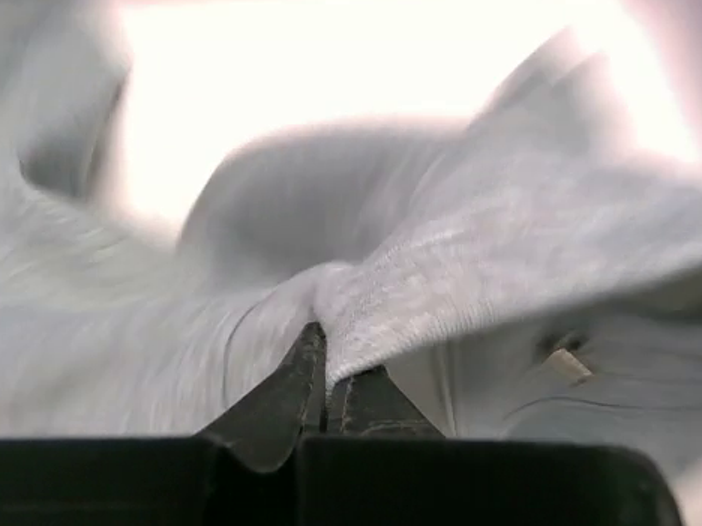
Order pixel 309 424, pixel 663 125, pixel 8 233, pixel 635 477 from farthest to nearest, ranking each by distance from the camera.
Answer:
pixel 663 125 > pixel 8 233 > pixel 309 424 > pixel 635 477

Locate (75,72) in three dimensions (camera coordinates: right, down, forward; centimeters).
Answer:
(-22.4, -15.6, 48.3)

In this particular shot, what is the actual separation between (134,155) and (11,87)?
102mm

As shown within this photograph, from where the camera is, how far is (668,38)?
72.5cm

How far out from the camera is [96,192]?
0.466 metres

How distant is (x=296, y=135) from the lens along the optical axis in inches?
20.03

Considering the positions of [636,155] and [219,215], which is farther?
[636,155]

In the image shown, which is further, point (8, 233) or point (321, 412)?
point (8, 233)

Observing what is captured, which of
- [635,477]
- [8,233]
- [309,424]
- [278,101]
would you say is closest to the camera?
[635,477]

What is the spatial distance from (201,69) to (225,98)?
35 millimetres

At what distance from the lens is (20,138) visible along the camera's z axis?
445mm

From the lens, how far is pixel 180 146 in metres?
0.494

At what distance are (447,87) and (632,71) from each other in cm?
25.5

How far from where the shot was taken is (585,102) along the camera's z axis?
0.648m

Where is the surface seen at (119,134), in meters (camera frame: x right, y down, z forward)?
(-0.189, -0.107, 0.485)

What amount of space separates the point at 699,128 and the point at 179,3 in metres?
0.597

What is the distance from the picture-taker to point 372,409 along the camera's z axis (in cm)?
9.0

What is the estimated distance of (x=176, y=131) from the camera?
498mm

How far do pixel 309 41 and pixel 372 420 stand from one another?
54.4 cm

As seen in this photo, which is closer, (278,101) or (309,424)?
(309,424)

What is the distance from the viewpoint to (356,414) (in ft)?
0.288

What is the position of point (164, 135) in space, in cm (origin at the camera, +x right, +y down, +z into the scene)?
(-15.5, -10.8, 49.4)

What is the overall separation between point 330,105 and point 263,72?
0.068 meters
